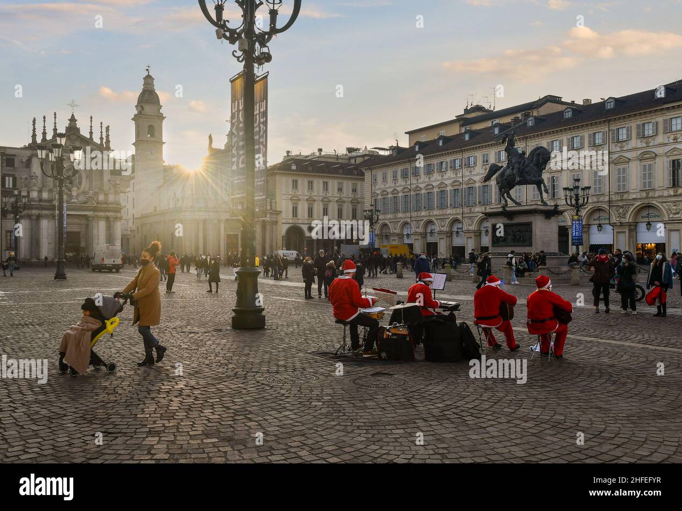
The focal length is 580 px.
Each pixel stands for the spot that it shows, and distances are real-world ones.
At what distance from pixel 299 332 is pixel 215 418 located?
615cm

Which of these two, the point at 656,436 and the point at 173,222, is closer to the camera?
the point at 656,436

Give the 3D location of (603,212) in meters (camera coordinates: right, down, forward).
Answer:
(22.50, -3.69, 49.59)

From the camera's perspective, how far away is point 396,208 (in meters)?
71.8

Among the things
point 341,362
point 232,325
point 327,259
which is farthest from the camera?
point 327,259

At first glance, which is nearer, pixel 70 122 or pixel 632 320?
pixel 632 320

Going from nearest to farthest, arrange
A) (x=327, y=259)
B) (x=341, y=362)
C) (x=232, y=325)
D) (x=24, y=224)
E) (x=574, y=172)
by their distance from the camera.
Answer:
(x=341, y=362) < (x=232, y=325) < (x=327, y=259) < (x=574, y=172) < (x=24, y=224)

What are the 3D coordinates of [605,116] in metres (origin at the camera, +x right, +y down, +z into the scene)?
(22.45, -11.79, 49.19)

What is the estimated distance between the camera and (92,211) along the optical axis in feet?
229

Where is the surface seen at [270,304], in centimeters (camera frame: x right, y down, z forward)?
(-220, 154, 1803)

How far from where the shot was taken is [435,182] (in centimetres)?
6645

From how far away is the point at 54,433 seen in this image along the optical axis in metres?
5.36

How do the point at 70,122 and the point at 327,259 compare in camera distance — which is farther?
the point at 70,122

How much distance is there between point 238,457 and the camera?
15.6 ft

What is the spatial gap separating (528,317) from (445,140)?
6078cm

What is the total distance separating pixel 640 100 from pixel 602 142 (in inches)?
173

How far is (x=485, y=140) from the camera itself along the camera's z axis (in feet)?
196

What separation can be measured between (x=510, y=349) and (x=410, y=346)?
2.07 metres

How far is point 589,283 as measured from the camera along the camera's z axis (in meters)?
27.8

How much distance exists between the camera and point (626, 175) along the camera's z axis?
4813 cm

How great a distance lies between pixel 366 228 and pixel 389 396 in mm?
72878

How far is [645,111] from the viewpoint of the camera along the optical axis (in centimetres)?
4622

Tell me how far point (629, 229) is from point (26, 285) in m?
43.3
